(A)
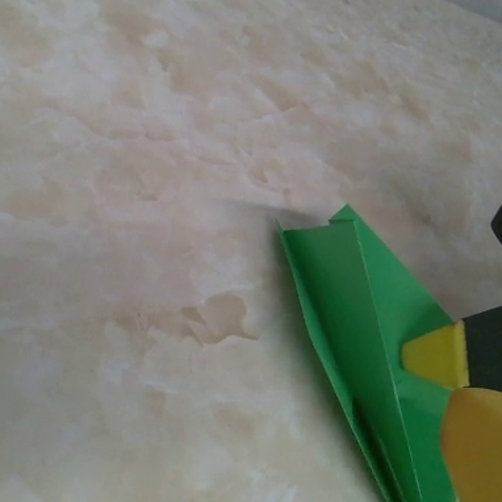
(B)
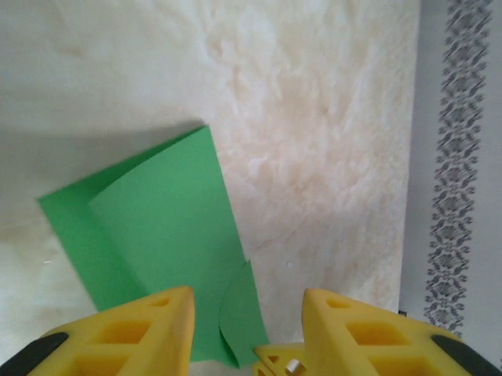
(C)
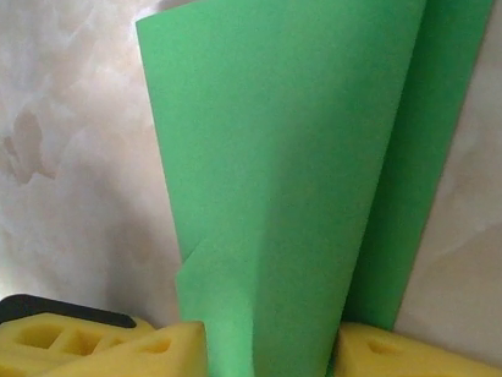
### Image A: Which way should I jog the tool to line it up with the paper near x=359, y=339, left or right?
right

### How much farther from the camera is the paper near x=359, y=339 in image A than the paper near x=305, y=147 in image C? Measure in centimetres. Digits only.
18.2

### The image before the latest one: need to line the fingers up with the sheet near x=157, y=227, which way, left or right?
left

